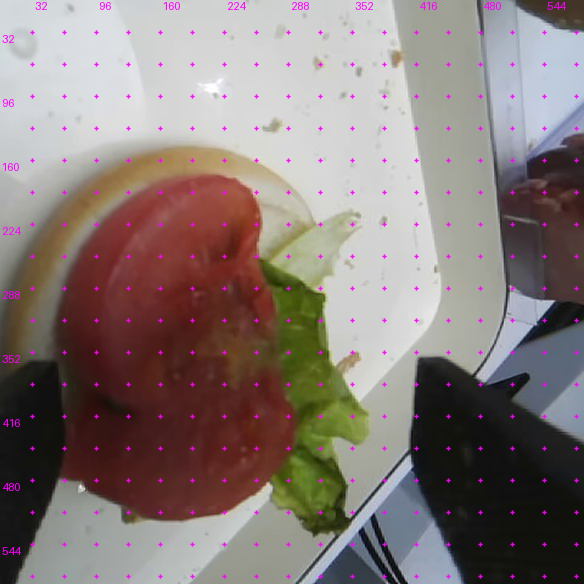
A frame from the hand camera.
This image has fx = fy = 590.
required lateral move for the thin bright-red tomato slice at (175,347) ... Left
